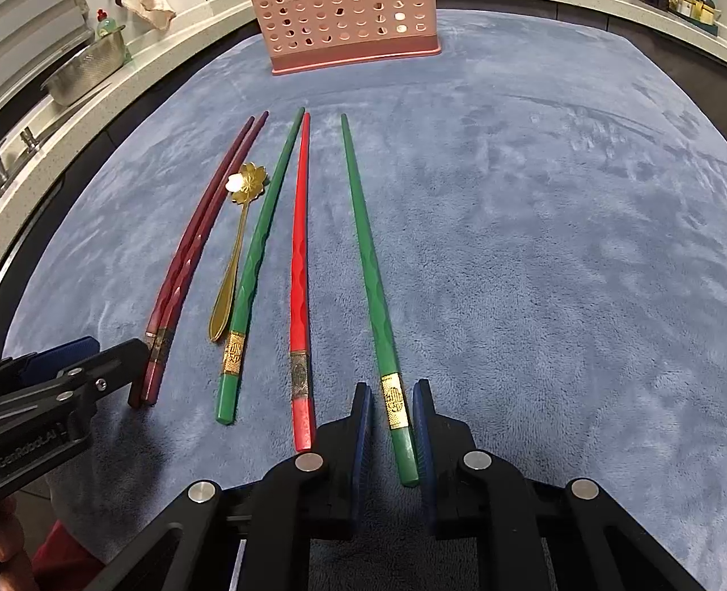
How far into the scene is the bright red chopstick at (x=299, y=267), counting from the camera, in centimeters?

16.1

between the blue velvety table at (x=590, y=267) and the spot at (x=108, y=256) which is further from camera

spot at (x=108, y=256)

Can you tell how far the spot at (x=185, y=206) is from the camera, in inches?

8.7

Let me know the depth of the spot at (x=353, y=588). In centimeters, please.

8.8

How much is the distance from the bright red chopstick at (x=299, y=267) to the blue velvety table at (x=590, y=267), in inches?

5.3

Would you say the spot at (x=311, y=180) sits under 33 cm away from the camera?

Yes.

